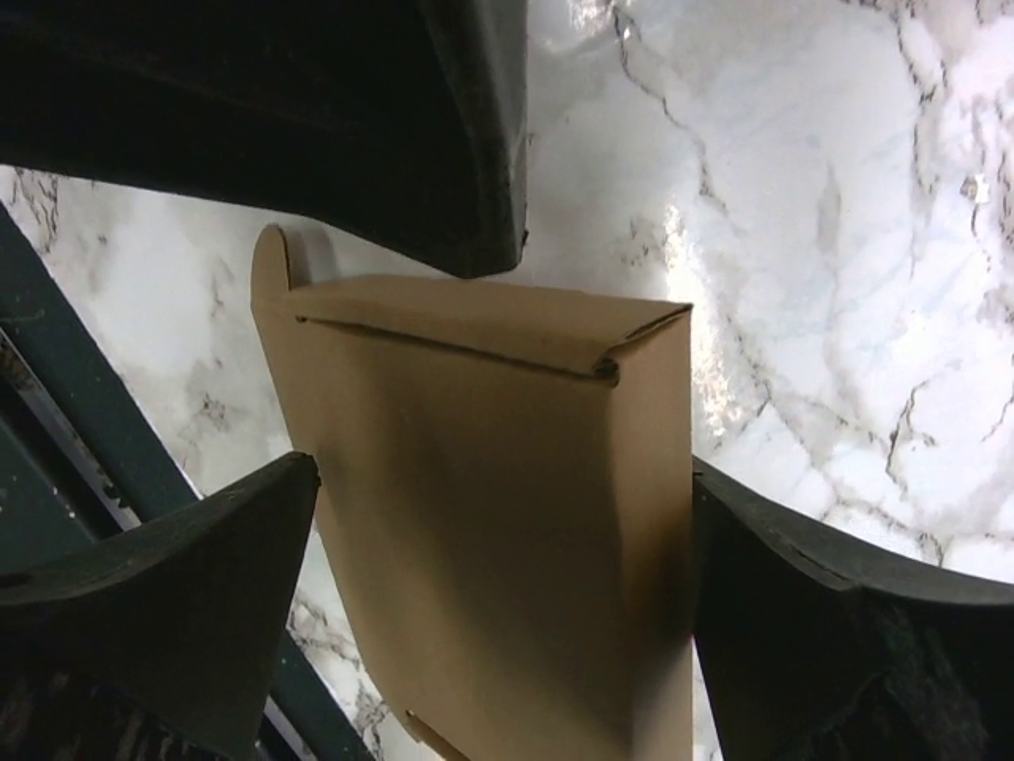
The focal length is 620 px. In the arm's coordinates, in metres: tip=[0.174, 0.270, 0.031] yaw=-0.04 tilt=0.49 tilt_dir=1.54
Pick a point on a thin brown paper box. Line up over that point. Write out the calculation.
Thin brown paper box: at (495, 428)
Where the gripper would land: (485, 466)
Gap right in the picture ≈ 0.004 m
Gap up in the picture ≈ 0.028 m
Picture right, in the arm's axes = (cos(yaw), sin(yaw)) = (cos(-0.04), sin(-0.04)) = (0.999, -0.040)
Picture up, in the arm's axes = (-sin(yaw), cos(yaw)) = (0.040, 0.999)
Move = gap right * picture right + gap up * picture up = 0.004 * (0.999, -0.040) + 0.028 * (0.040, 0.999) = (0.005, 0.028) m
New position = tip + move = (0.174, 0.270) + (0.005, 0.028) = (0.179, 0.298) m
Distance to move = sqrt(0.005^2 + 0.028^2) = 0.028 m
Lined up before the move (within 0.02 m)? 0.028 >= 0.02, so no
